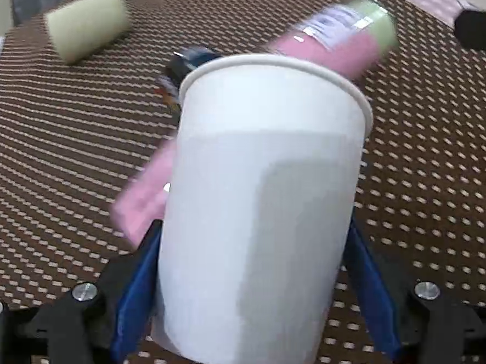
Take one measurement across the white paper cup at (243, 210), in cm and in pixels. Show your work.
Physical size ≈ 5.5 cm
Endpoints: (167, 201), (348, 224)
Size in the image = sqrt((348 - 167)^2 + (224 - 201)^2) = 182 px
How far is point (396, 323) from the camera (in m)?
0.064
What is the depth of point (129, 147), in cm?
28.8
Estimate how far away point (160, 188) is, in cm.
18.2
